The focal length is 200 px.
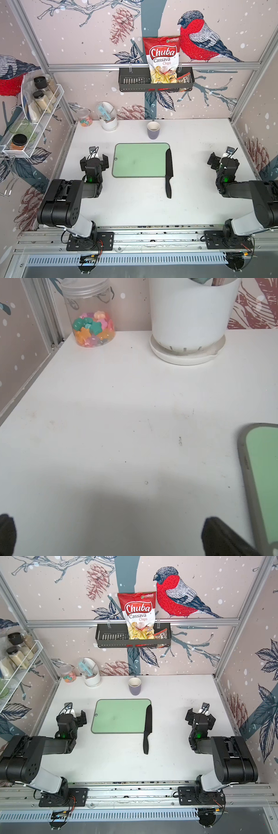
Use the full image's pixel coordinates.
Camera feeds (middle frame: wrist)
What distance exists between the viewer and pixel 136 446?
0.224 m

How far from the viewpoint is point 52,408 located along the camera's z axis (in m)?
0.275

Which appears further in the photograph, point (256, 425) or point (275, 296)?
point (275, 296)

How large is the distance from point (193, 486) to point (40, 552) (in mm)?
145

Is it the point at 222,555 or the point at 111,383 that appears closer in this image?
the point at 222,555

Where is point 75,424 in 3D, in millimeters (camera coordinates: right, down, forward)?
(-85, 9, 251)

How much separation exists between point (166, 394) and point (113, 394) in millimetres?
76

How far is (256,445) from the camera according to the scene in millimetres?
213

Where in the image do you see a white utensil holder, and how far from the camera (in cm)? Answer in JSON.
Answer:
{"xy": [193, 303], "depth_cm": 26.0}

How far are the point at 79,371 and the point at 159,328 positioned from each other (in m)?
0.149

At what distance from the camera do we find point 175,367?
32.0 cm

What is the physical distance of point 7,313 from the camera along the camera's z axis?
329mm

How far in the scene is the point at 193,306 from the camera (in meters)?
0.262

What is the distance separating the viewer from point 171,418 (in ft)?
0.819

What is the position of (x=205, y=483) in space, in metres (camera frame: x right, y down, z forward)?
(0.061, 0.058, 0.194)

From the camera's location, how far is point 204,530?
0.102 metres

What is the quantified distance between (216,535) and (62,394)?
0.880 ft

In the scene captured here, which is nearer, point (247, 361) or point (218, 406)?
point (218, 406)
